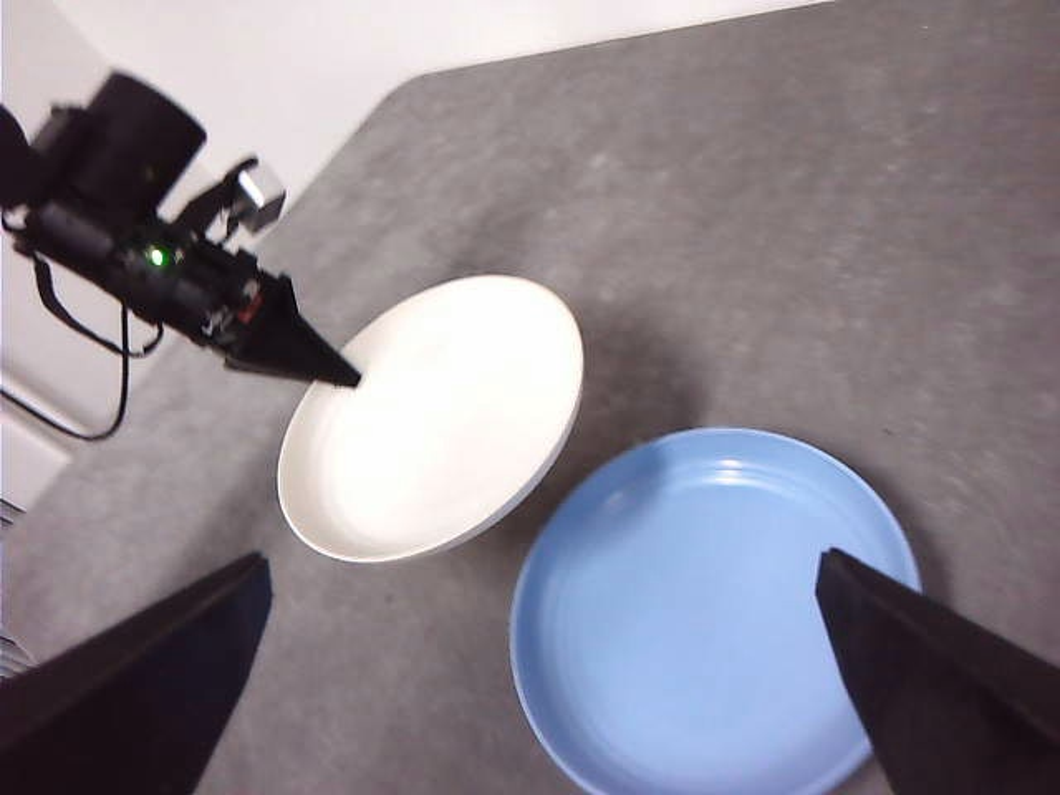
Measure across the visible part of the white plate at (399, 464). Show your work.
Physical span ≈ 18.7 cm
Edge pixels: (309, 546), (558, 298)
Span in pixels = √((558 − 309)² + (546 − 298)²) = 351 px
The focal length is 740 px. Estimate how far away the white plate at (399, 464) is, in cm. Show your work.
Depth = focal length × physical span ÷ span in pixels = 740 × 18.7 ÷ 351 = 39.4 cm
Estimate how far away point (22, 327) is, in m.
1.242
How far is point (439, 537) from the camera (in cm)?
37.5
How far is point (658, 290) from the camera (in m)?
0.537
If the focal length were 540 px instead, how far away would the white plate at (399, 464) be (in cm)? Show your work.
Depth = focal length × physical span ÷ span in pixels = 540 × 18.7 ÷ 351 = 28.8 cm
